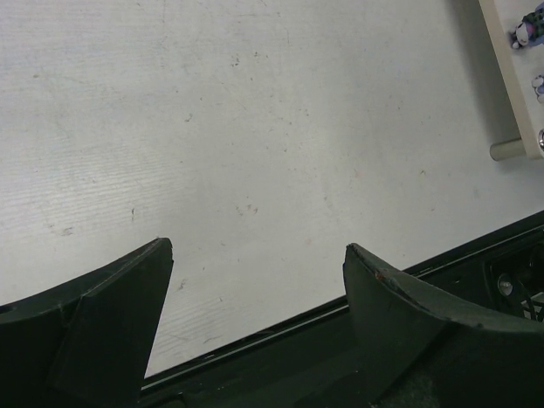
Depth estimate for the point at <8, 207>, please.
Around 10.4 inches
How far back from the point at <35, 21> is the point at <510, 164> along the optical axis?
Around 8.5 inches
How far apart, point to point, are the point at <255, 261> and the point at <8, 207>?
Around 8.3 inches
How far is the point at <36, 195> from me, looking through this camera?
Around 10.7 inches
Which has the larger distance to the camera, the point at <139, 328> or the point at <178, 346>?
The point at <178, 346>
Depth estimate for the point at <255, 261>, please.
Around 13.3 inches
